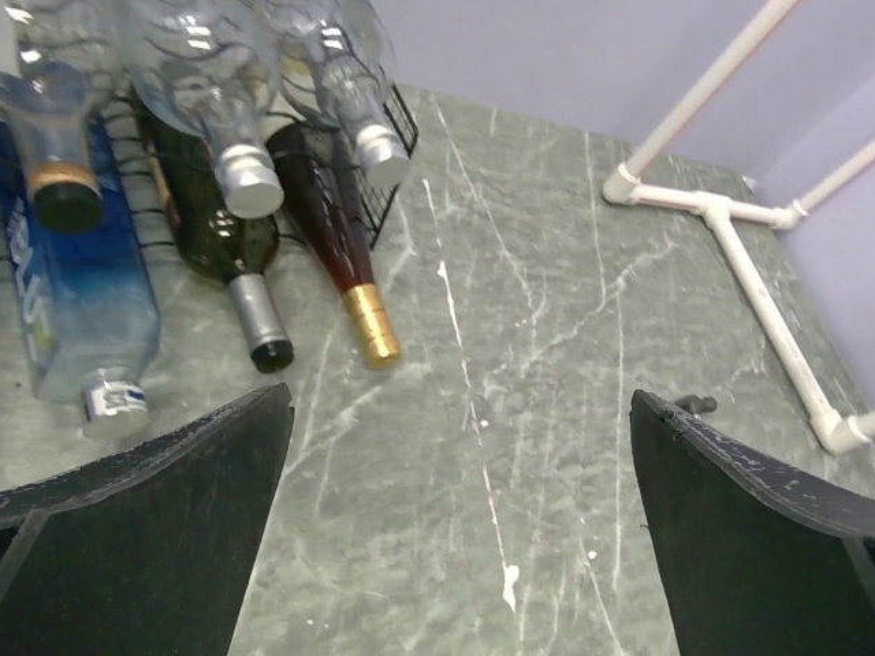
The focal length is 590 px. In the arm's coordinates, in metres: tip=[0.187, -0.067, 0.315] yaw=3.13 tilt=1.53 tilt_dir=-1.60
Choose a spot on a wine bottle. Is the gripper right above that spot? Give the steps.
Wine bottle: at (312, 160)
Going straight down, the gripper lands at: (263, 615)
Gap right in the image ≈ -0.047 m (measured parallel to the ground, though from here the point appears right of the landing spot)
Gap up in the image ≈ 0.337 m
Image right, in the arm's axes = (cos(yaw), sin(yaw)) = (cos(3.13), sin(3.13)) = (-1.000, 0.012)
Image up, in the arm's axes = (-sin(yaw), cos(yaw)) = (-0.012, -1.000)
Move = gap right × image right + gap up × image up = -0.047 × (-1.000, 0.012) + 0.337 × (-0.012, -1.000) = (0.043, -0.338) m
New position = tip + move = (0.187, -0.067) + (0.043, -0.338) = (0.230, -0.405) m
Length of the move = √(0.043² + (-0.338)²) = 0.341 m
Lined up (within 0.02 m)? 0.341 ≥ 0.02, so no
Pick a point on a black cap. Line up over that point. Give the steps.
Black cap: at (67, 204)
Going straight down, the gripper lands at: (263, 615)
Gap right in the image ≈ -0.151 m
Gap up in the image ≈ 0.142 m
Image right, in the arm's axes = (cos(yaw), sin(yaw)) = (cos(3.13), sin(3.13)) = (-1.000, 0.012)
Image up, in the arm's axes = (-sin(yaw), cos(yaw)) = (-0.012, -1.000)
Move = gap right × image right + gap up × image up = -0.151 × (-1.000, 0.012) + 0.142 × (-0.012, -1.000) = (0.149, -0.144) m
New position = tip + move = (0.187, -0.067) + (0.149, -0.144) = (0.336, -0.211) m
Length of the move = √(0.149² + (-0.144)²) = 0.207 m
Lined up before moving (within 0.02 m)? 0.207 ≥ 0.02, so no
